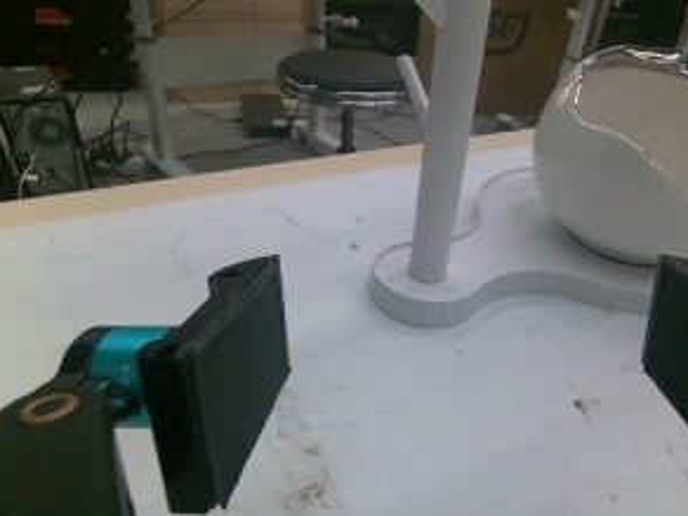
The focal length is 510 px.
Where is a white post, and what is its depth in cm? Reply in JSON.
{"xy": [460, 36], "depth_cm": 20.0}
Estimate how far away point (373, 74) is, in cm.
111.2
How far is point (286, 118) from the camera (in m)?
2.139
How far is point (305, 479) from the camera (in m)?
0.179
